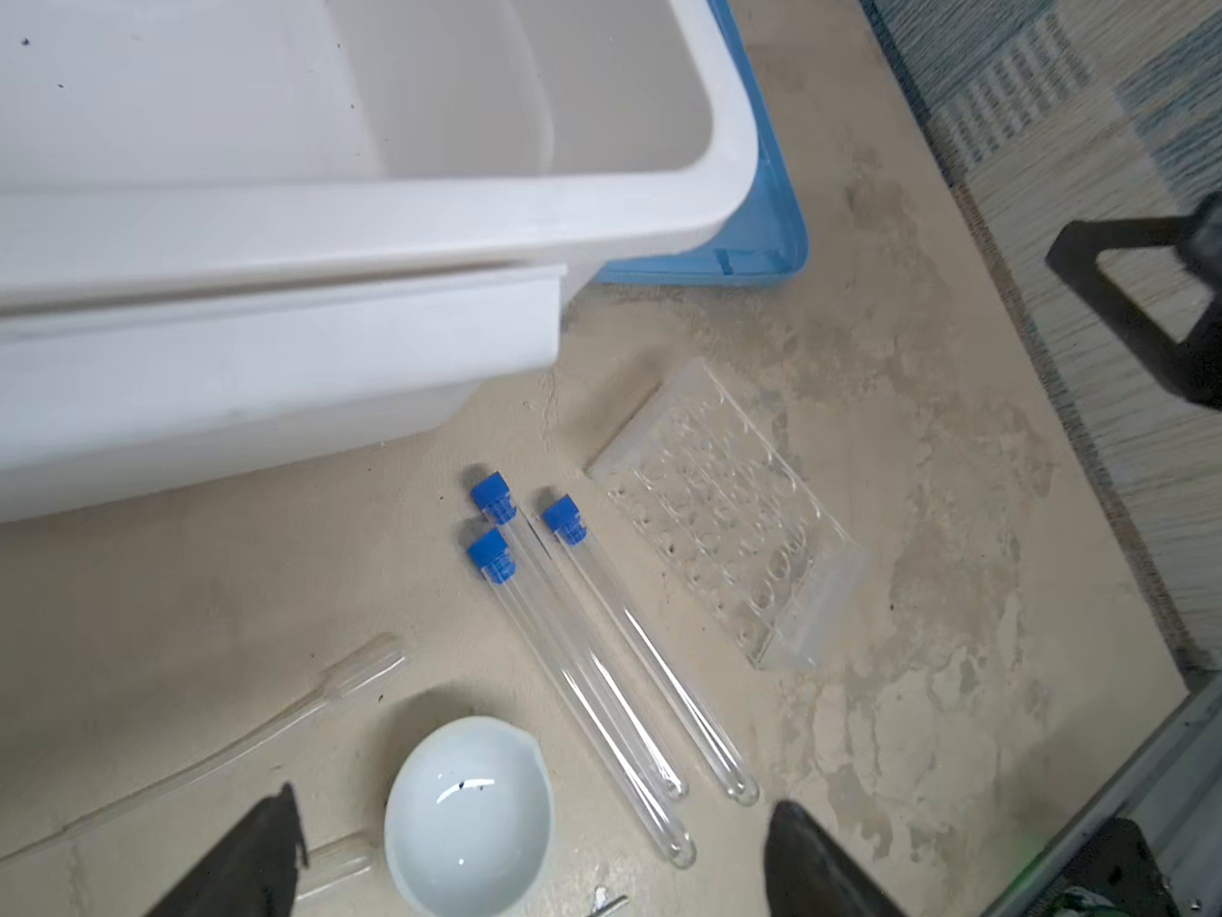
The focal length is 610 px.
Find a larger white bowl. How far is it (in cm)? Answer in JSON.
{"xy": [468, 821], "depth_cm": 23.3}
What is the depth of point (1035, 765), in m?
0.374
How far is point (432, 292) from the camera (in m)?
0.094
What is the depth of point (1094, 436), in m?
0.527
